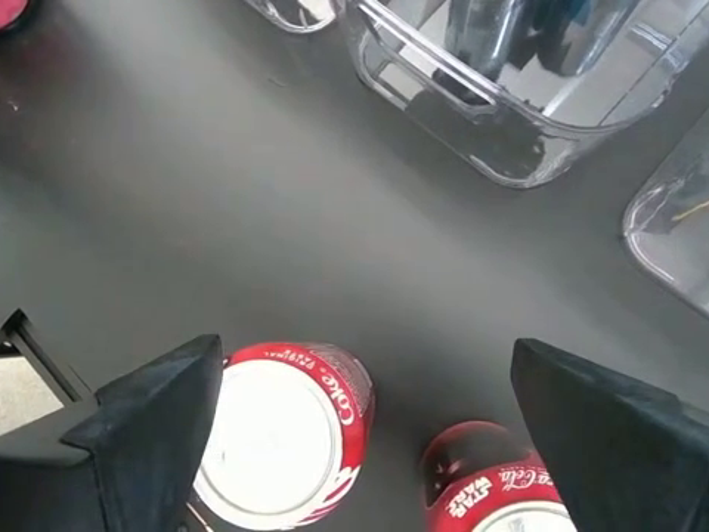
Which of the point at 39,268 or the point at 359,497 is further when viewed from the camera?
the point at 39,268

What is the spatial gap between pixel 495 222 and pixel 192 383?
23.6cm

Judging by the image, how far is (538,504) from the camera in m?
0.15

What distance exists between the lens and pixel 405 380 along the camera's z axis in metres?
0.28

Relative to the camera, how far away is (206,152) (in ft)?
1.03

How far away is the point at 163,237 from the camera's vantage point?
307mm

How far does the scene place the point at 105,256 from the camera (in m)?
0.31

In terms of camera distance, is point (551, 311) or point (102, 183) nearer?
point (551, 311)

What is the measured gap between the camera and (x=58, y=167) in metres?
0.32

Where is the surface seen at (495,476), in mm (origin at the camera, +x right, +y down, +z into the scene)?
(48, 72, 165)

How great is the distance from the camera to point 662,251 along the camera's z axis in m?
0.28

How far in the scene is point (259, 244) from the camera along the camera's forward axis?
0.986 ft

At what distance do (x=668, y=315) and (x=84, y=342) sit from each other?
0.35m

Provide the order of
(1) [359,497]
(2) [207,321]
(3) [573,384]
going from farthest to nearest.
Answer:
1. (2) [207,321]
2. (1) [359,497]
3. (3) [573,384]

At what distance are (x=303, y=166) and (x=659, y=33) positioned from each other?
22.6 centimetres

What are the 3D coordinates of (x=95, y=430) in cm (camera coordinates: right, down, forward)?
(-3.4, 2.1, 6.0)

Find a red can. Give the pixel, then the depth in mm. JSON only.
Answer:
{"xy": [279, 435], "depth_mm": 160}

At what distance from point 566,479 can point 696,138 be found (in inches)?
10.75
